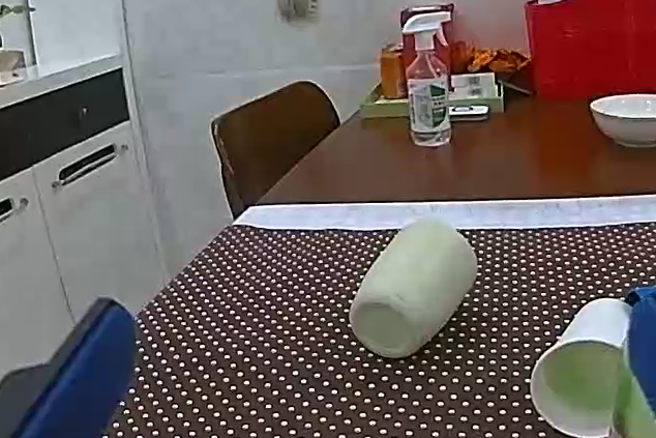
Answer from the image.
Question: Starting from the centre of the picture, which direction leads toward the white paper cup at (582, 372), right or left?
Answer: Right

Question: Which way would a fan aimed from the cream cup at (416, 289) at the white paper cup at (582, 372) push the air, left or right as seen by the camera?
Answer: Right

